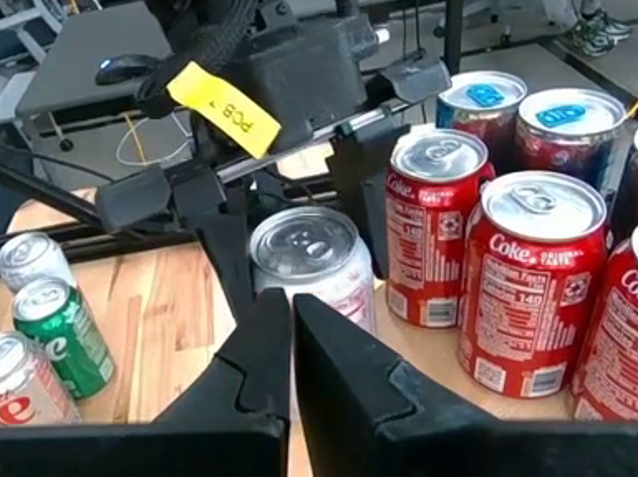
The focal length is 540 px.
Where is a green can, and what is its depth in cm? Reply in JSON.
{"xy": [50, 308], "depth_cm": 48.1}
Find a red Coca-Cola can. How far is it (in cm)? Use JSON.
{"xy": [536, 250], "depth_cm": 24.5}
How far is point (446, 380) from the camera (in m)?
0.328
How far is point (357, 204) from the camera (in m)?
0.284
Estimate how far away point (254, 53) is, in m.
0.192
